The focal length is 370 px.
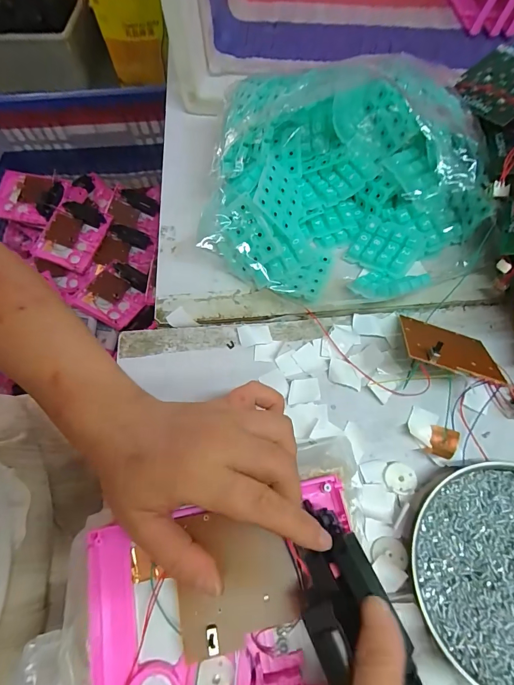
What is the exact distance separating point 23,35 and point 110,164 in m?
0.825

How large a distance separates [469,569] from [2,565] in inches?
13.04

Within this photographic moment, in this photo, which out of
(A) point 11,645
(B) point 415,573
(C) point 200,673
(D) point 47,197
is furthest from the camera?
(D) point 47,197

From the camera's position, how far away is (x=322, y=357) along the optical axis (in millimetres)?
316

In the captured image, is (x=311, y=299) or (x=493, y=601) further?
(x=311, y=299)

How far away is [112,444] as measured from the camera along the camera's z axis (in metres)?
0.217

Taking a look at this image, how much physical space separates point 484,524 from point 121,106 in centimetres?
105.1

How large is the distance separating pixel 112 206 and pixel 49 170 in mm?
279

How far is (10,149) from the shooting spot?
99.2 cm

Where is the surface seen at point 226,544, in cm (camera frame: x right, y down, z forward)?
(-1.9, 12.8, 23.1)

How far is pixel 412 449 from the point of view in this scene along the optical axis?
28.6cm

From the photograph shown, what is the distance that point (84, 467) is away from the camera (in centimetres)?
35.9

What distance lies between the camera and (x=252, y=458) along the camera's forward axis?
0.689 feet

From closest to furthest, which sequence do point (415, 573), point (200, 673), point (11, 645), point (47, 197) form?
point (200, 673) → point (415, 573) → point (11, 645) → point (47, 197)

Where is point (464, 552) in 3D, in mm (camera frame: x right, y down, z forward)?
(141, 143, 249)

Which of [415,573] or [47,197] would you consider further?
[47,197]

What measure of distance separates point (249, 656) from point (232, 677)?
0.045ft

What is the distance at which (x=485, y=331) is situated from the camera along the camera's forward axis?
1.060 feet

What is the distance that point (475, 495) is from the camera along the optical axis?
26.1 centimetres

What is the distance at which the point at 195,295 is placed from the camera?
338 mm

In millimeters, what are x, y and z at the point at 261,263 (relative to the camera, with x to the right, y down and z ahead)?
(4, -70, 322)

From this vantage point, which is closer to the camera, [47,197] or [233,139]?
[233,139]

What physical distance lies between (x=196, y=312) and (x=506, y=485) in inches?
10.85
